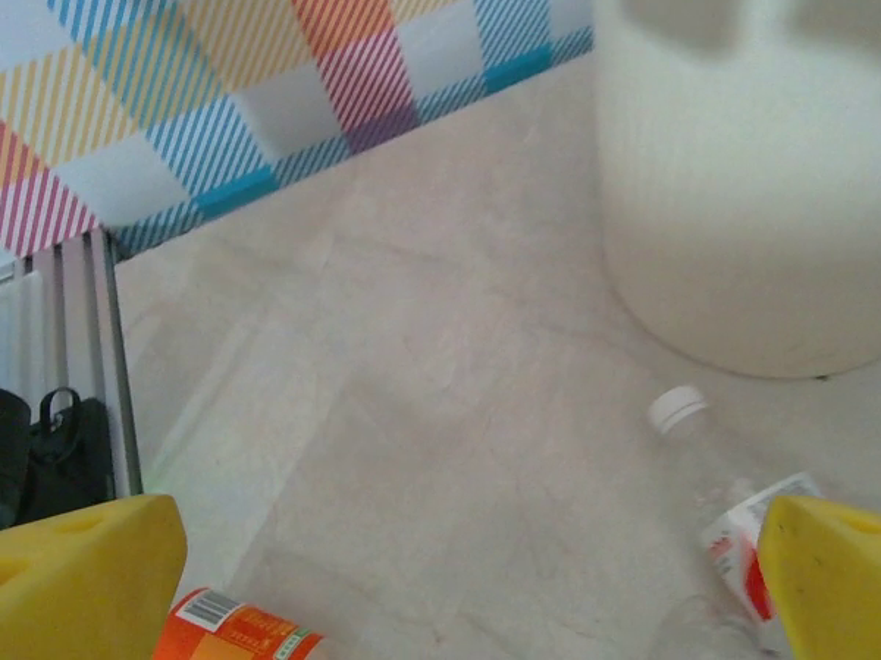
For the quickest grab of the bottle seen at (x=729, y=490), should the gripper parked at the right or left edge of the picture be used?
Right.
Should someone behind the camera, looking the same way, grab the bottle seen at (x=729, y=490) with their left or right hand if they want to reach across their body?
Left.
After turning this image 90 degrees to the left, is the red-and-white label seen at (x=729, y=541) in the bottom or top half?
Top.
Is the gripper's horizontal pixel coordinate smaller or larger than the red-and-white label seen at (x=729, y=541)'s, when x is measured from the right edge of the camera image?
Larger.
